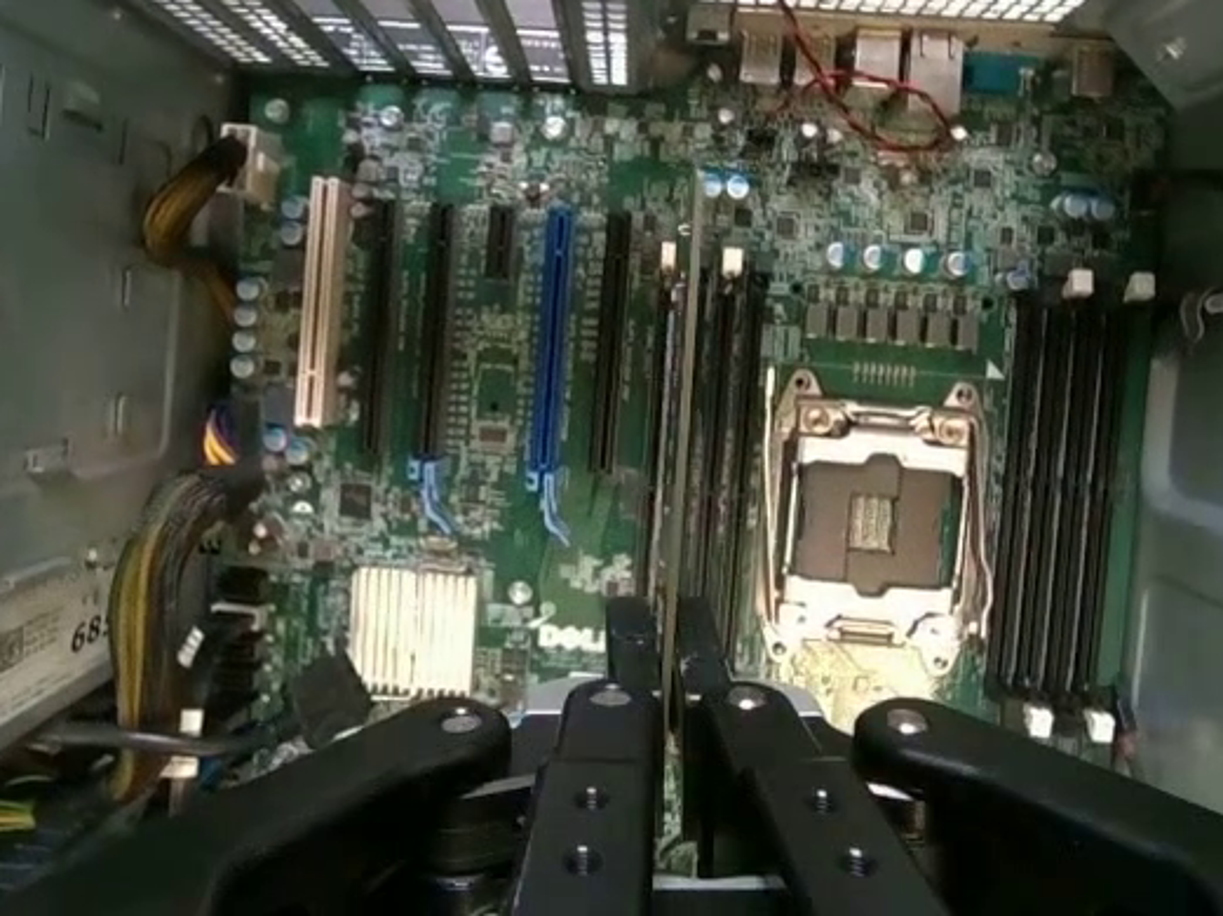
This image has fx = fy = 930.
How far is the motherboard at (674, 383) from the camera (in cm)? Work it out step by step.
Actual span ≈ 31.7 cm
Edge pixels: (230, 374), (1140, 393)
Apparent span = √((1140 - 230)² + (393 - 374)²) = 910 px
Depth = focal length · actual span / apparent span = 930 · 31.7 / 910 = 32.4 cm
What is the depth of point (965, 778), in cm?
9.3
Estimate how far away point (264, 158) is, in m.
0.310
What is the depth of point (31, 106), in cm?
22.6
